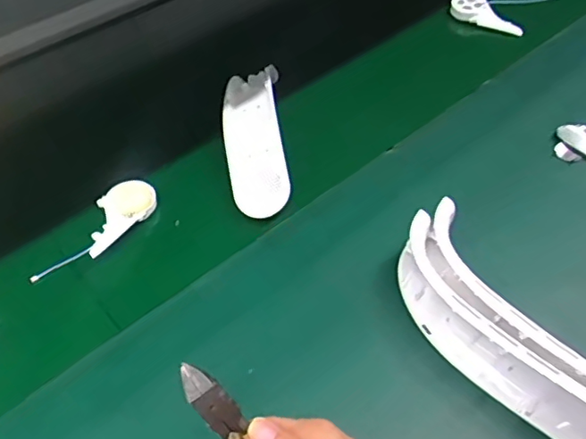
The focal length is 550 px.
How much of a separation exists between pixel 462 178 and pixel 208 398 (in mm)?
420

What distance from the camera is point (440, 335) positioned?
41.0cm

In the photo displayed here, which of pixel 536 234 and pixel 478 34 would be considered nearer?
pixel 536 234

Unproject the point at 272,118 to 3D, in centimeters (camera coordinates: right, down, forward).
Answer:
(-1.9, -9.7, 52.7)

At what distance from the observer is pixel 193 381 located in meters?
0.31

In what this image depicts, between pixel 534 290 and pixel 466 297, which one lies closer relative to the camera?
pixel 466 297

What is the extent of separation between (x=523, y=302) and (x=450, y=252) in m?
0.35

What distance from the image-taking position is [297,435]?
0.31m

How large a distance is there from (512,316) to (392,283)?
10.1 cm

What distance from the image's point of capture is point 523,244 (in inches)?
25.50

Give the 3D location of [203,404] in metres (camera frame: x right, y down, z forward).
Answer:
(-0.050, 0.104, 0.309)

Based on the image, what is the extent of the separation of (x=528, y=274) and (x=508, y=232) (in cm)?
7.1

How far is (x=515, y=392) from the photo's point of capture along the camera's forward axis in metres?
0.38

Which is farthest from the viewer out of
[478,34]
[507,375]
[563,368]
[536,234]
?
[478,34]

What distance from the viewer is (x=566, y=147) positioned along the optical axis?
0.53 m

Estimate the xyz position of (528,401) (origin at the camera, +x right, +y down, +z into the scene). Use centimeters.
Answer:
(16.1, 12.5, 37.7)

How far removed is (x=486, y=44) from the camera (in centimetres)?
74.1

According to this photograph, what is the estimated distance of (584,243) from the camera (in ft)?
1.98

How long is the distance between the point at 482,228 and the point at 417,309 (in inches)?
10.82

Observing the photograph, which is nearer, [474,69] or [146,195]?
[146,195]

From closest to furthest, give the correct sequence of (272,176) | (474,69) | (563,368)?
(563,368)
(272,176)
(474,69)

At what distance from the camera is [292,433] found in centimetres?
30.6

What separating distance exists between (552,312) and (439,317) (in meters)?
0.36
